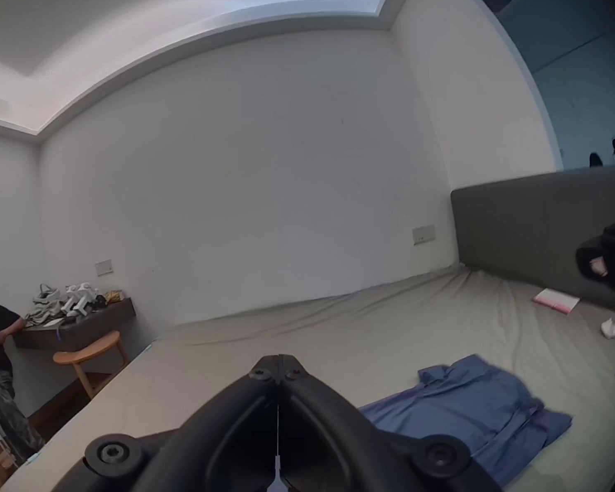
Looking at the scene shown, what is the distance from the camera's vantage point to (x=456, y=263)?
146.5 cm

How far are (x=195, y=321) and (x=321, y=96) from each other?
65.62 inches

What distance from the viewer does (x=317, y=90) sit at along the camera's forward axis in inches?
51.66

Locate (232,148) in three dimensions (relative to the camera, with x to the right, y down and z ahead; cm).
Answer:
(-43.7, -59.6, 129.1)

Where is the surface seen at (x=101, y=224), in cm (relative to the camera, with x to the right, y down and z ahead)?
(-145.4, -16.9, 123.3)

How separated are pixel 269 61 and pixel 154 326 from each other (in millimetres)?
1996

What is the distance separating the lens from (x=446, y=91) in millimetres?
1131

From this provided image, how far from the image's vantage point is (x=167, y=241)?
1.295 metres

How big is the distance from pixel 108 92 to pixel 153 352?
195.6 cm

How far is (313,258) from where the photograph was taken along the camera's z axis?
4.541 feet

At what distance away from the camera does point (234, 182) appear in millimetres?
1308

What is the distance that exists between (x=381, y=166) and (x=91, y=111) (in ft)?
7.466

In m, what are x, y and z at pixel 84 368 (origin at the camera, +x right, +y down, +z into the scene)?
(-1.392, 0.784, 0.880)

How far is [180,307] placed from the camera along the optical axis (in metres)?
1.337

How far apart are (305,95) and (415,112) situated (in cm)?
76.6

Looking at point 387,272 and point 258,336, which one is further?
point 387,272

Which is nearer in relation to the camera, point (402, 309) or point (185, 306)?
point (402, 309)

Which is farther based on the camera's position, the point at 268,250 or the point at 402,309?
the point at 268,250

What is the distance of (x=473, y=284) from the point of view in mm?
1074

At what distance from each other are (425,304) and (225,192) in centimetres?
123.4

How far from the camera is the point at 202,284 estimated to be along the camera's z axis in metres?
1.337
